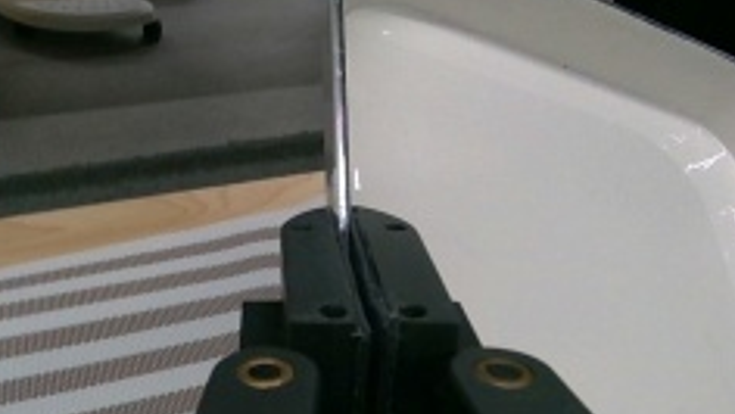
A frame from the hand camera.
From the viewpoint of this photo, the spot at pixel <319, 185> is 396 millimeters away.
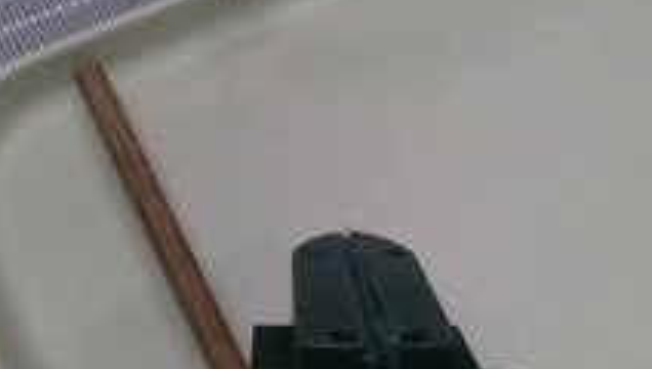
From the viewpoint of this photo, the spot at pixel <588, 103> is 171 millimeters away.
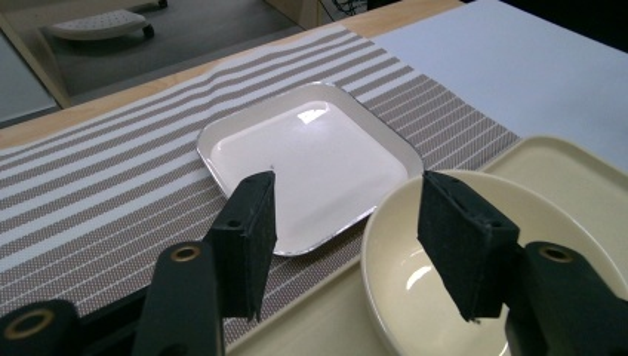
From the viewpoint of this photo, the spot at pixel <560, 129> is 315 millimeters away.
